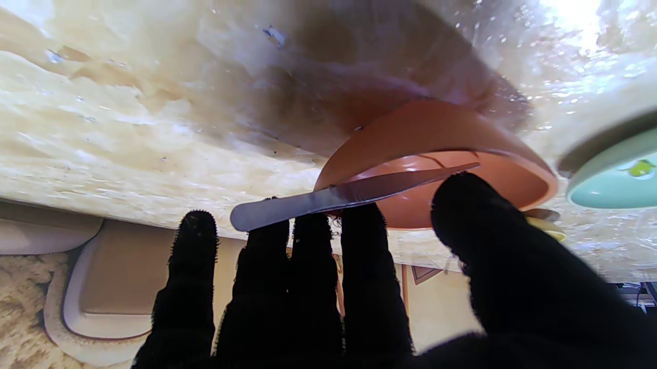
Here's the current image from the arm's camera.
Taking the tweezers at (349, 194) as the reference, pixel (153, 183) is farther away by 122 mm.
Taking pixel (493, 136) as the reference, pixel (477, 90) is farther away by 26 mm.
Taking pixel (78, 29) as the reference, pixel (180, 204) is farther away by 176 mm.
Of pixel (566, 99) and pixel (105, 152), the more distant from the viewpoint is pixel (105, 152).
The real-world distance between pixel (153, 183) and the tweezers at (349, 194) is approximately 189 mm.
